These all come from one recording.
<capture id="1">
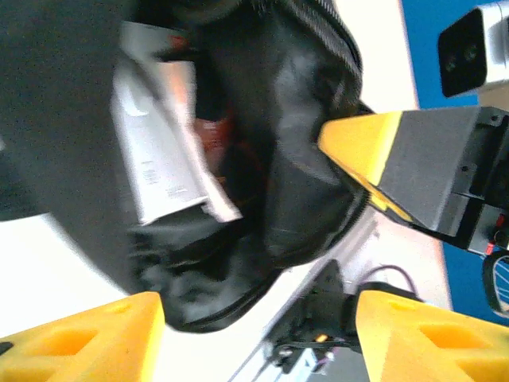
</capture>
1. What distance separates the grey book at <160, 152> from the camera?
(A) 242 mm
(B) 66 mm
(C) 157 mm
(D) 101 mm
A
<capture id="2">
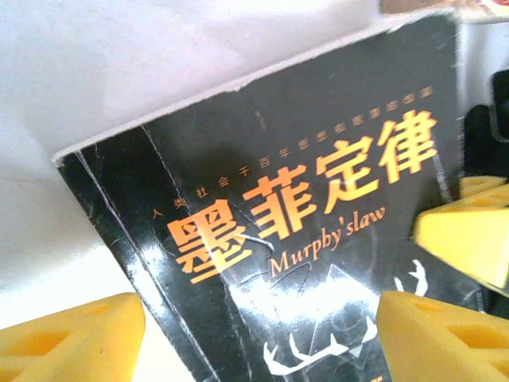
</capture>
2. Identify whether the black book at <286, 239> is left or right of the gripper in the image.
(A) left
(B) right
B
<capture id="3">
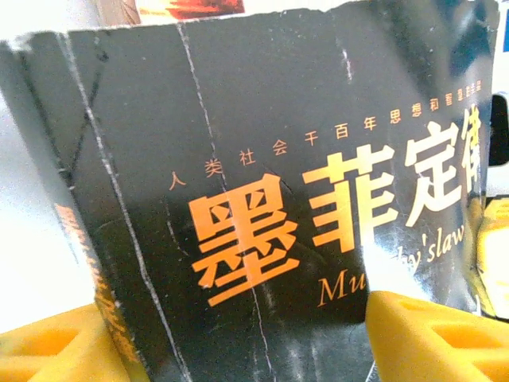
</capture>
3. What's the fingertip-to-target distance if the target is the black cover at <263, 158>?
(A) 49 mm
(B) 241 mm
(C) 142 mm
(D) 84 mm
A
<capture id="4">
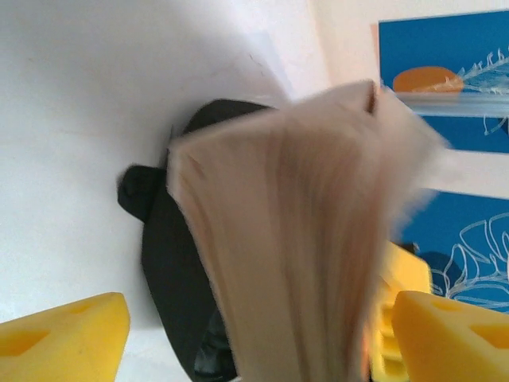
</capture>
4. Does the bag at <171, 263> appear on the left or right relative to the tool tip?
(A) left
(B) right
A
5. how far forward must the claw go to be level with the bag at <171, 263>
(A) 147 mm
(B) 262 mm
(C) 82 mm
A
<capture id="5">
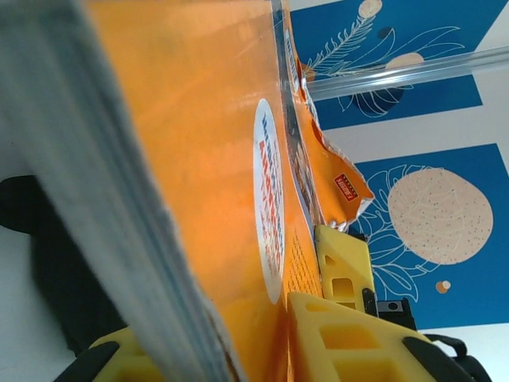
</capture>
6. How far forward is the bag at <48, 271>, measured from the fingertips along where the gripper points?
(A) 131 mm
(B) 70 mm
A
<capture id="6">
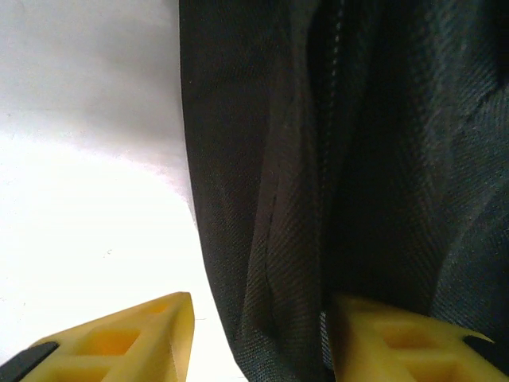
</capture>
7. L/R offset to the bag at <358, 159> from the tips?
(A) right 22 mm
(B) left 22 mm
A
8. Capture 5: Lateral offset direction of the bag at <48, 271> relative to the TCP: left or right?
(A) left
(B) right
A
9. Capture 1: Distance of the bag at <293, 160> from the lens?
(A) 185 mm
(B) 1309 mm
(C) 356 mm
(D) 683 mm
A
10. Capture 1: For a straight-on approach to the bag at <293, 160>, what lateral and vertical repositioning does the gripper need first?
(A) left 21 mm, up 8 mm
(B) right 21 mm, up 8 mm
B
